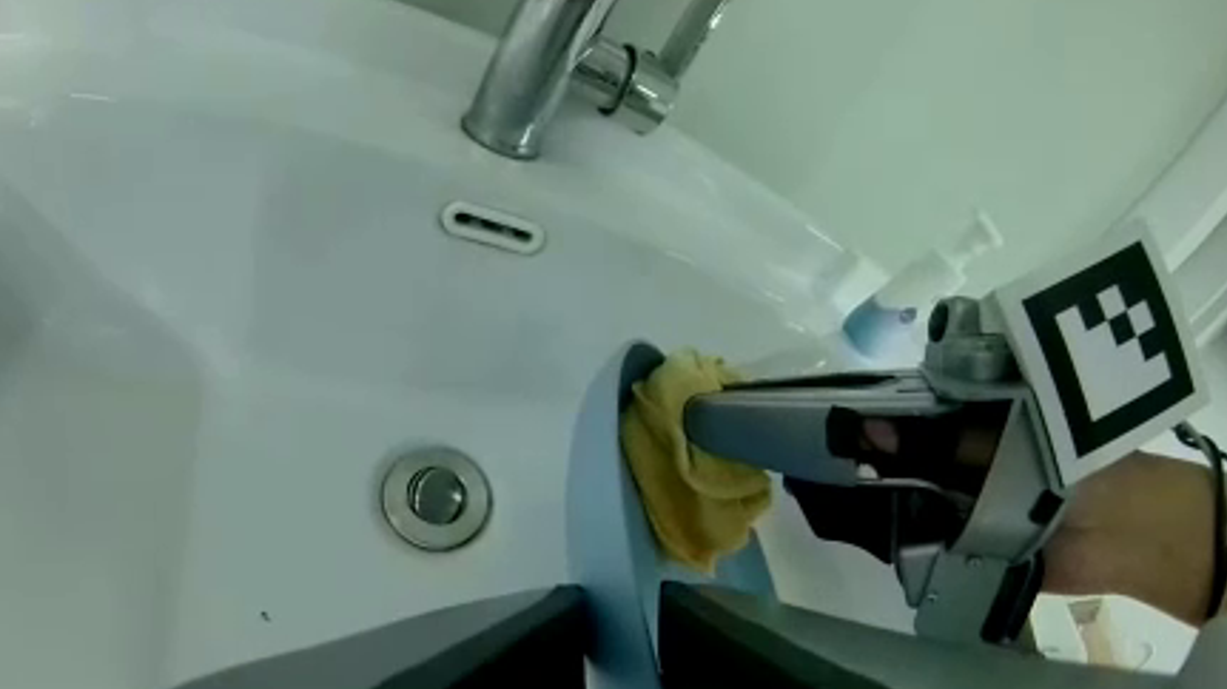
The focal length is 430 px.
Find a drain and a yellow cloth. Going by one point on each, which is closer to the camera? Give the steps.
Drain: at (434, 491), depth ≈ 23.1 cm
Yellow cloth: at (696, 491), depth ≈ 18.7 cm
Comparison: 18.7 < 23.1
Closer: yellow cloth
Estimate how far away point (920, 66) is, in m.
0.390
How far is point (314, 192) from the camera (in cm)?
16.6
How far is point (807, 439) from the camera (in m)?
0.148
